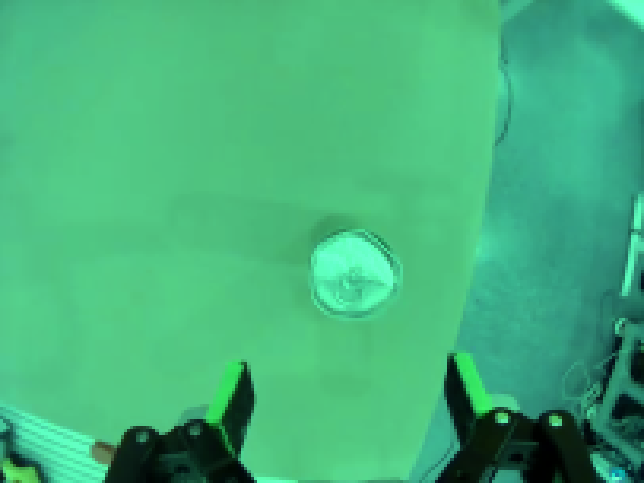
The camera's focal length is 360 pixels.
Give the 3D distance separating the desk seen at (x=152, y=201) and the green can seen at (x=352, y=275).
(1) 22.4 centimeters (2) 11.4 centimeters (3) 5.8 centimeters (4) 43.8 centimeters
1
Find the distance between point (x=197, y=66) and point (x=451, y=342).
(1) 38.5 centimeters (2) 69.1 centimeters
1
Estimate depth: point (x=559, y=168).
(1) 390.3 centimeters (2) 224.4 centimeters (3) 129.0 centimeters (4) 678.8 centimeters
3
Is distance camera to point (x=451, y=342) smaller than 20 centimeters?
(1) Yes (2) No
2
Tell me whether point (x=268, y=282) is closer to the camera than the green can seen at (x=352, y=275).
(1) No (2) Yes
1
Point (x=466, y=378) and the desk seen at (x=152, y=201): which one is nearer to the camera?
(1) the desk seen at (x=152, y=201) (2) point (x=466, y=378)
2
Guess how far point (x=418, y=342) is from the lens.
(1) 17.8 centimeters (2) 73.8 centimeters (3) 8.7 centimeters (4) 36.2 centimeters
4
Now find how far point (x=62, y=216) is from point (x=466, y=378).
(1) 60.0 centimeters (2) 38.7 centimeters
2
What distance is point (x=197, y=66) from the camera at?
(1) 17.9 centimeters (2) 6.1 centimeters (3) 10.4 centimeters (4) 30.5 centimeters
4
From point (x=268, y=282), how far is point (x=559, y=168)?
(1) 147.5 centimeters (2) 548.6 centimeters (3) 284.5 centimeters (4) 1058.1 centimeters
1
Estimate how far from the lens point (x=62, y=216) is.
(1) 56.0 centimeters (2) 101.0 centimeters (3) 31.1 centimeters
3
